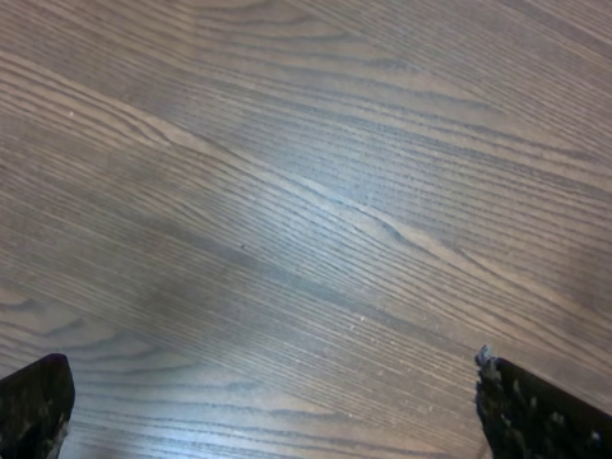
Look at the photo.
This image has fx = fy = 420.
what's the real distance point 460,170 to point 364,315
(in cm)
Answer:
~14.5 centimetres
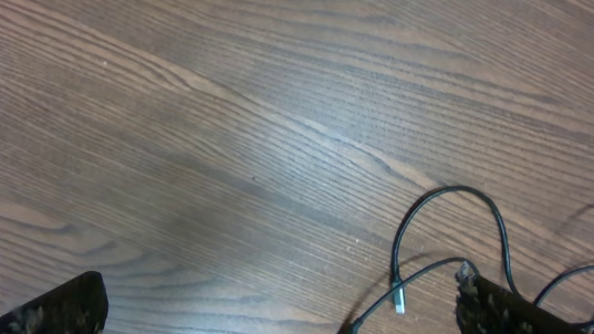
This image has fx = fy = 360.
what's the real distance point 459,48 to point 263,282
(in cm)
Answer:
~28.9 centimetres
